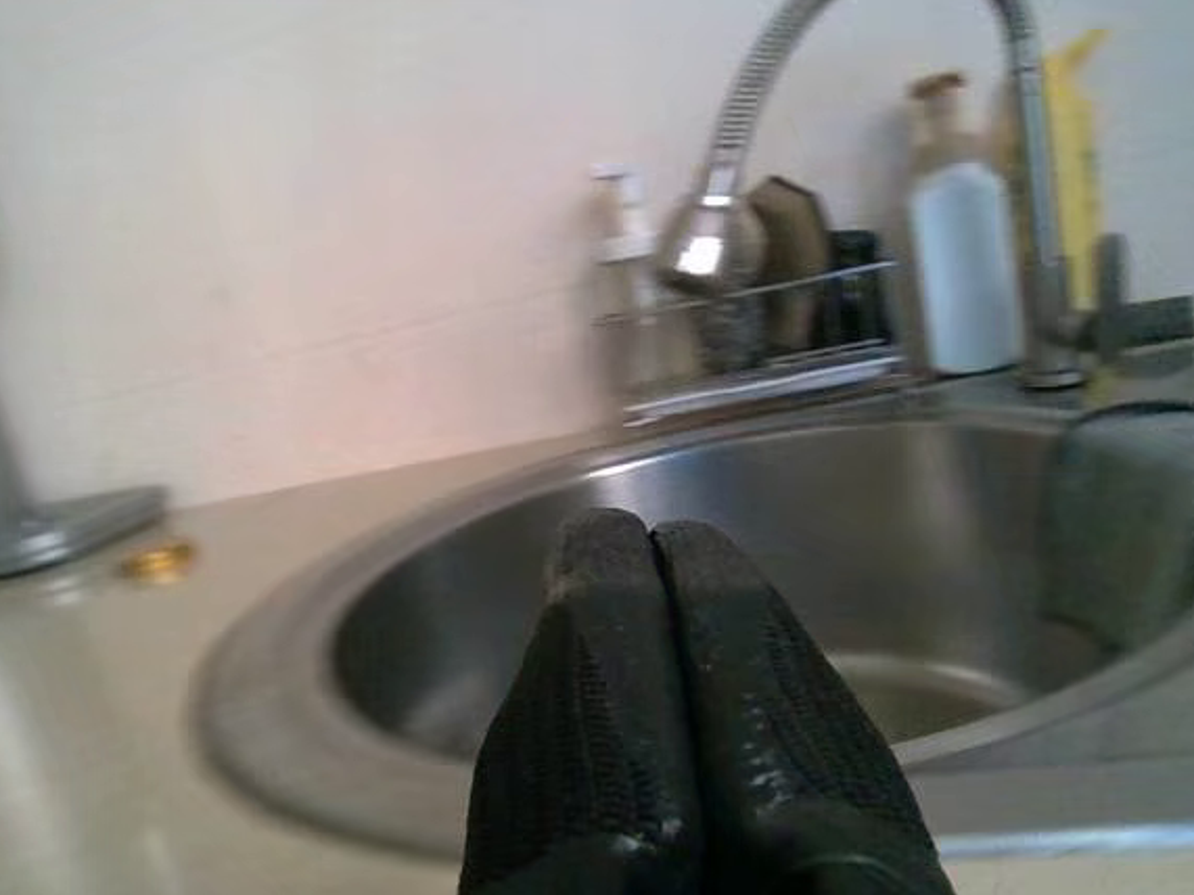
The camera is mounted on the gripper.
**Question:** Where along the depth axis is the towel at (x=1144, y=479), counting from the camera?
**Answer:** 35.1 centimeters.

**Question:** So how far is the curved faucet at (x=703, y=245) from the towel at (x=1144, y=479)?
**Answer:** 21.5 centimeters.

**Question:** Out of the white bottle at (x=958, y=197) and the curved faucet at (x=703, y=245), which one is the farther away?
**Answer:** The white bottle.

